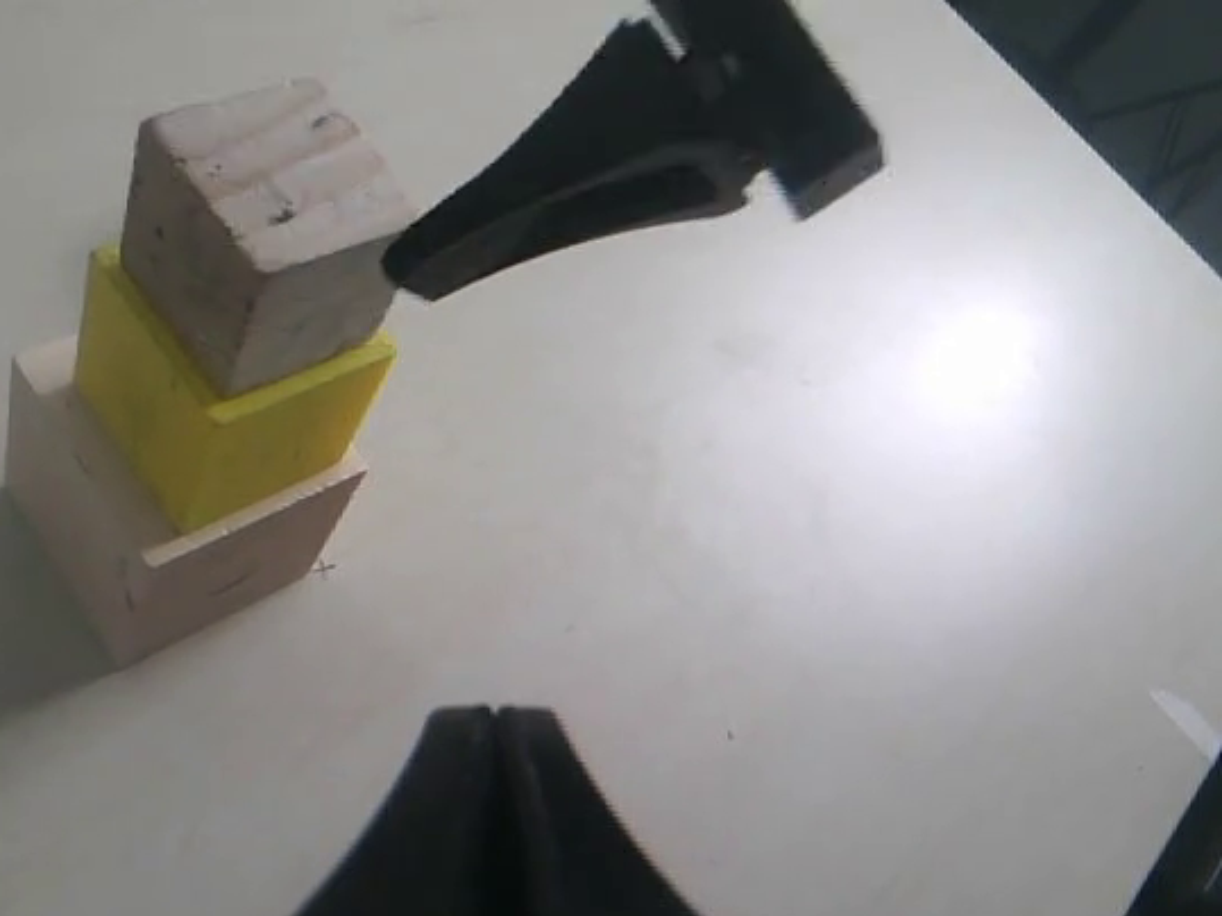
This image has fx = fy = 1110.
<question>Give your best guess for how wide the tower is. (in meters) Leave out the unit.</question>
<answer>0.086</answer>
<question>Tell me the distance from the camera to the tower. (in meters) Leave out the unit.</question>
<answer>0.279</answer>
